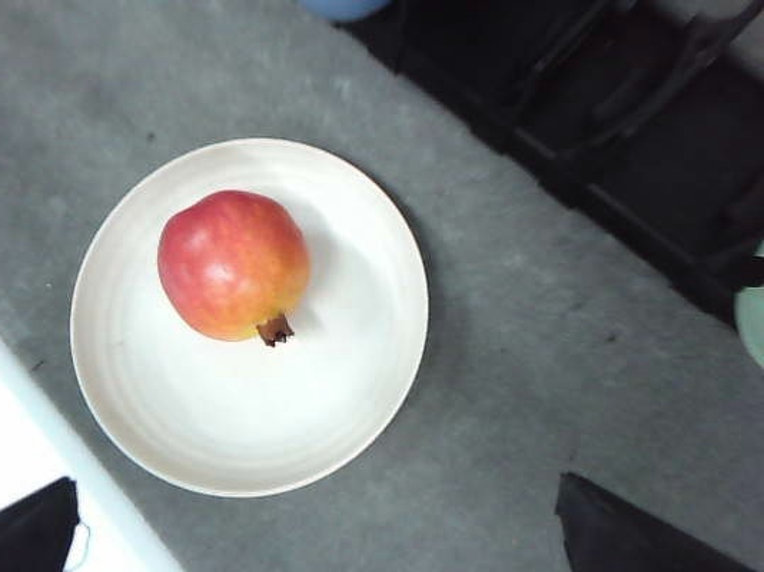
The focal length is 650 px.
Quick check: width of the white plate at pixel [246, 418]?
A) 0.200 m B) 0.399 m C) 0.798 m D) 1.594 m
A)

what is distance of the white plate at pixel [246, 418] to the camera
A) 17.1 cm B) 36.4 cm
B)

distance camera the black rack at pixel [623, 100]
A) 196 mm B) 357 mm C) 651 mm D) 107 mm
B)

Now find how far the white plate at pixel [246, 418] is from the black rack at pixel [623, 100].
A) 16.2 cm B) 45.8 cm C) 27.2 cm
C)

